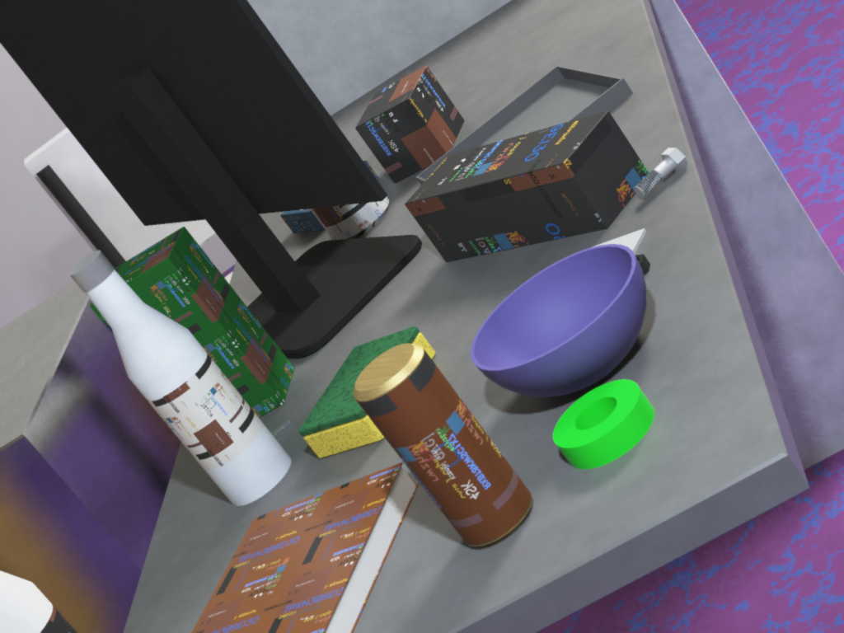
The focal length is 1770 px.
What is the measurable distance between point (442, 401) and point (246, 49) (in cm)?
47.3

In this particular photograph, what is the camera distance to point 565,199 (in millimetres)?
1438

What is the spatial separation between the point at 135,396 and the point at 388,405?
86.08 inches

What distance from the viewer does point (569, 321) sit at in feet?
4.24

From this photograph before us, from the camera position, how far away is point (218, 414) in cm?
138.7

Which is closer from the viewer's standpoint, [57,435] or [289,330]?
[289,330]

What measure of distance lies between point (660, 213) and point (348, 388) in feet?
0.93

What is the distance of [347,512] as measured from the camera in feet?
4.07

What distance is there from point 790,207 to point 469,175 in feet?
2.98

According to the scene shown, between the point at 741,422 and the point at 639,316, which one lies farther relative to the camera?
the point at 639,316

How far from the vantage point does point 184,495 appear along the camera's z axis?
59.58 inches

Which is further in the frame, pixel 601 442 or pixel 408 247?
pixel 408 247

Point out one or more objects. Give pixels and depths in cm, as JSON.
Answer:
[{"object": "box", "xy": [410, 124], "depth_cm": 183.5}]

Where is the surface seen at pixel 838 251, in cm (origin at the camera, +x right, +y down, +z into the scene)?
(69.5, -10.8, 294.9)

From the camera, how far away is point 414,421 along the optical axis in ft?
3.56

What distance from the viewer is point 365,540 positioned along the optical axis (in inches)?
46.79

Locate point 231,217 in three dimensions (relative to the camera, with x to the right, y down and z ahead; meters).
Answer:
(-0.178, -0.092, 1.644)

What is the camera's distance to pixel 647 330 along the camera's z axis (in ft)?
4.08
